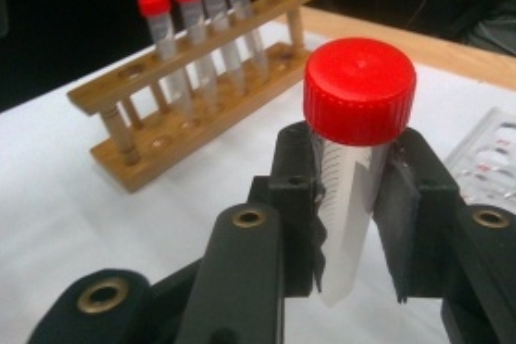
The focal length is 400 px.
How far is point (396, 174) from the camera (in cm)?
7.6
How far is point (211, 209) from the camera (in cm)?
30.0
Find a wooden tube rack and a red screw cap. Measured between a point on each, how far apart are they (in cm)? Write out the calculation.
Wooden tube rack: pixel (152, 139), depth ≈ 35.4 cm
Red screw cap: pixel (359, 74), depth ≈ 6.1 cm
Difference in the image plane ≈ 14.4 cm
Depth difference = 35.4 - 6.1 = 29.3 cm
Distance = √(difference in the image plane² + depth difference²) = √(14.4² + 29.3²) = 32.6 cm
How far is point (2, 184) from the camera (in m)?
0.355
